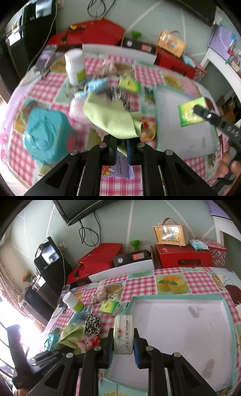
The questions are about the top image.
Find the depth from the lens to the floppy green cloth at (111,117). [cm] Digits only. 10.1
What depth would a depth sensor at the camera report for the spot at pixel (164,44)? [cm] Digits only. 51.2
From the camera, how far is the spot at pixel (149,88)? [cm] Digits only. 30.4
